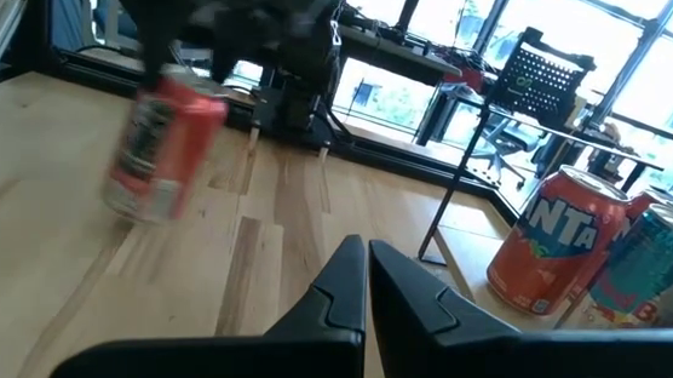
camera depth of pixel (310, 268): 371 millimetres
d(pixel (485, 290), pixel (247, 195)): 265 millimetres
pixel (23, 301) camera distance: 248 millimetres
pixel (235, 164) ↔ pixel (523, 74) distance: 2122 millimetres
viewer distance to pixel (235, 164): 497 millimetres
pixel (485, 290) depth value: 354 millimetres
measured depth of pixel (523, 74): 2166 millimetres
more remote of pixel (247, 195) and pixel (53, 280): pixel (247, 195)
